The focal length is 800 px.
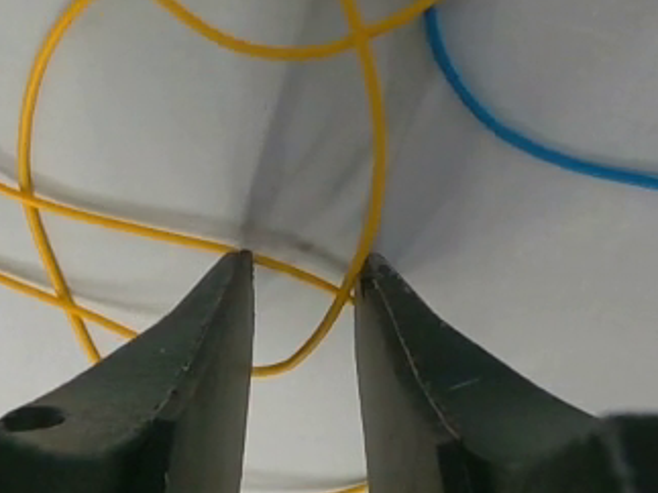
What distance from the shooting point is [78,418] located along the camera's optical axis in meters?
0.076

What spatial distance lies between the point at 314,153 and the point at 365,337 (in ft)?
0.108

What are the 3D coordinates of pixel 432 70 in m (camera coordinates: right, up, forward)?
(0.017, 0.028, 0.127)

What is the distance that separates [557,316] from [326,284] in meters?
0.044

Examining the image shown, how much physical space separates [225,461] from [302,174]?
2.26 inches

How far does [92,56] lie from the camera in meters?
0.135

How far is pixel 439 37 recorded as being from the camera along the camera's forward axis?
0.403ft

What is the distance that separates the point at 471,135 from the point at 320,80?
0.088ft

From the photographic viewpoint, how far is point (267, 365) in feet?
0.565

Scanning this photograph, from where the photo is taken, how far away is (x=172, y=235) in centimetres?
15.5

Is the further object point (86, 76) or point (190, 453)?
point (86, 76)

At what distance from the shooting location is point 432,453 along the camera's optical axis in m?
0.064

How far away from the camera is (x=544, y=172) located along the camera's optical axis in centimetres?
13.4

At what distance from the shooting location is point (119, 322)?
0.566 ft

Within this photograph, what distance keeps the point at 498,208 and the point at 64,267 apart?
89mm

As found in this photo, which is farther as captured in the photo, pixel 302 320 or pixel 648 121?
pixel 302 320

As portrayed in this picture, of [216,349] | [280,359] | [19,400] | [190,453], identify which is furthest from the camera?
[19,400]

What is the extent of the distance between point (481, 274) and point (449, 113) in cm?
3.4

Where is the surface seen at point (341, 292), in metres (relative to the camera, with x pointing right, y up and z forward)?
(0.002, -0.009, 0.156)

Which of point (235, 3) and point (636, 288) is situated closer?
point (235, 3)

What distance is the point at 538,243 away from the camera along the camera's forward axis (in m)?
0.143

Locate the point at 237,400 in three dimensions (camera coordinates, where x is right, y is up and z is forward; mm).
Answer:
(-13, -22, 118)

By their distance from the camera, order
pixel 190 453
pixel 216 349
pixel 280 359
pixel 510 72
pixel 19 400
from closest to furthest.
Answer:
pixel 190 453
pixel 216 349
pixel 510 72
pixel 280 359
pixel 19 400
